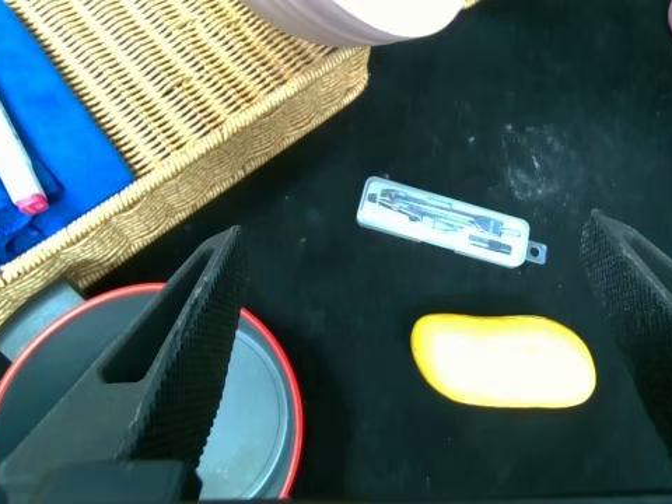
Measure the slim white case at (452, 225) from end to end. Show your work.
Actual span ≈ 14.5 cm
Edge pixels: (362, 199), (546, 252)
Span in pixels = √((546 − 362)² + (252 − 199)²) = 191 px
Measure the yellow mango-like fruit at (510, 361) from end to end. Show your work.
Actual span ≈ 11.2 cm
Edge pixels: (415, 358), (593, 364)
Span in pixels = √((593 − 415)² + (364 − 358)²) = 178 px
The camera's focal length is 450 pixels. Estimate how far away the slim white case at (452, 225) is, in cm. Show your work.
Depth = focal length × actual span / span in pixels = 450 × 14.5 / 191 = 34.2 cm
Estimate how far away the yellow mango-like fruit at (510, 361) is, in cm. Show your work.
Depth = focal length × actual span / span in pixels = 450 × 11.2 / 178 = 28.3 cm
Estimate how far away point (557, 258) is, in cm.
34.4
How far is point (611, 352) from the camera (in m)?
0.329
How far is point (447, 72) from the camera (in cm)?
37.4
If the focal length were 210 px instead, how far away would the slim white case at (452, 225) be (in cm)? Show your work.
Depth = focal length × actual span / span in pixels = 210 × 14.5 / 191 = 15.9 cm
